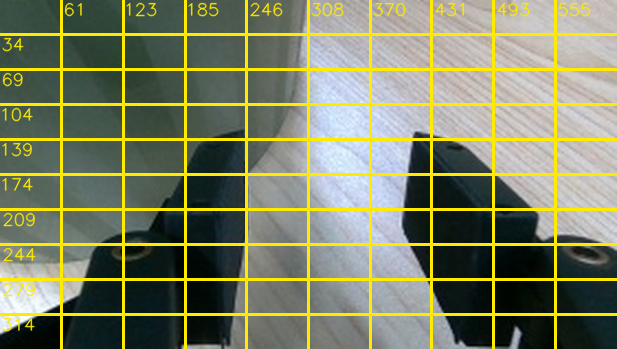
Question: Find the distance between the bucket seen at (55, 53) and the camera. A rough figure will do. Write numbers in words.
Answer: eight centimetres

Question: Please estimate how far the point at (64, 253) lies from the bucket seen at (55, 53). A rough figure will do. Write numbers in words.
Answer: eight centimetres

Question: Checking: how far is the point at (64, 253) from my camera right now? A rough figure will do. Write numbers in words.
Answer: fourteen centimetres

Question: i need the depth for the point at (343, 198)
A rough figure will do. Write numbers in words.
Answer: sixteen centimetres

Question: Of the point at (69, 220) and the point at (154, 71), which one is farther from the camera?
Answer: the point at (69, 220)

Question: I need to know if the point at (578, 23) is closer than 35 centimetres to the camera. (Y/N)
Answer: Y

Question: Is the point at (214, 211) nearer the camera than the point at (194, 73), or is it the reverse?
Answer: the point at (214, 211)

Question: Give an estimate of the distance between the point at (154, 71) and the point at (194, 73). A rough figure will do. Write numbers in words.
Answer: one centimetre

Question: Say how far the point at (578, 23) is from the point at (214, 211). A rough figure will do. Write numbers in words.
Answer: nineteen centimetres

